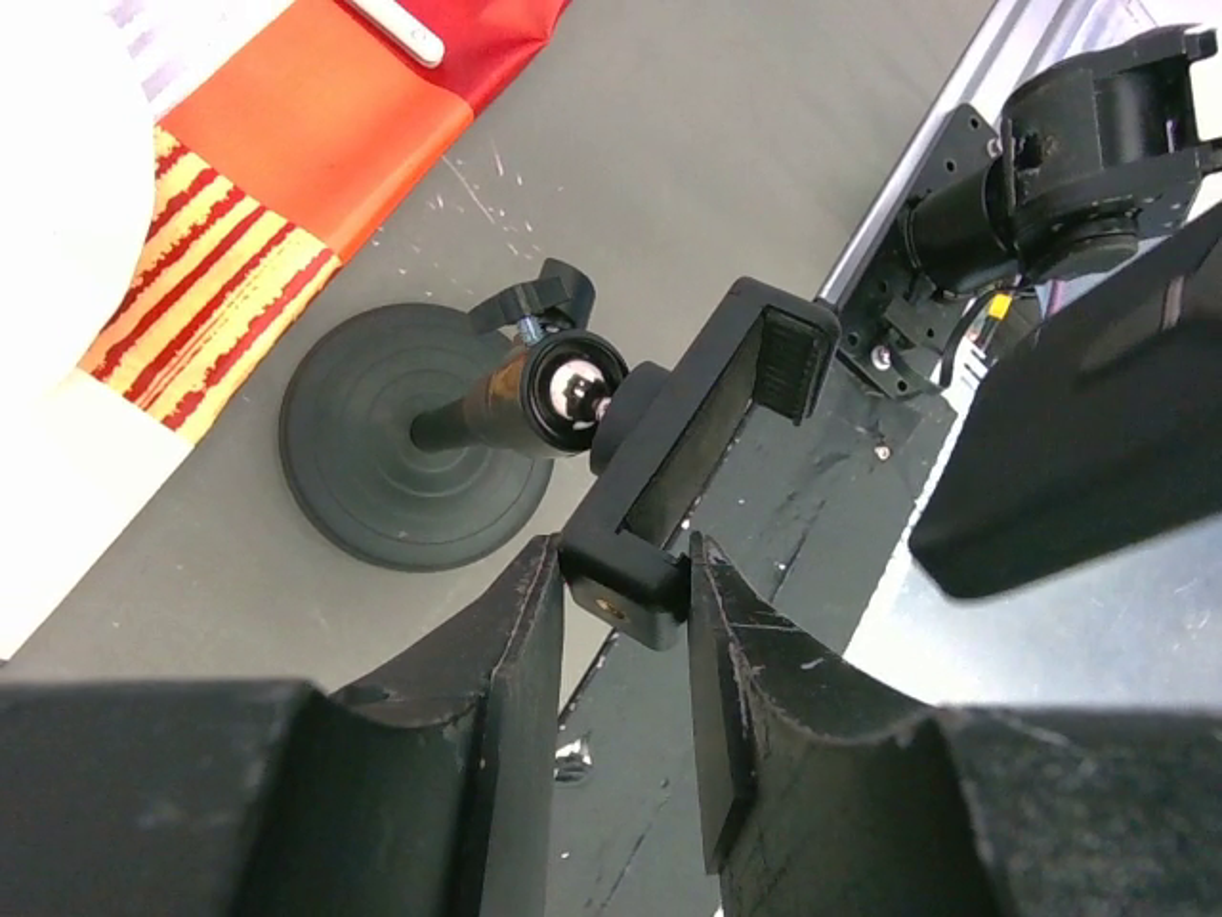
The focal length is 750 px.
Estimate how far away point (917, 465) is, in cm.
42.1
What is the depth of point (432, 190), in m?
0.330
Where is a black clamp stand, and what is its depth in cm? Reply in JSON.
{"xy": [426, 425], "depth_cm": 29.1}
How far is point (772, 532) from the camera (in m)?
0.381
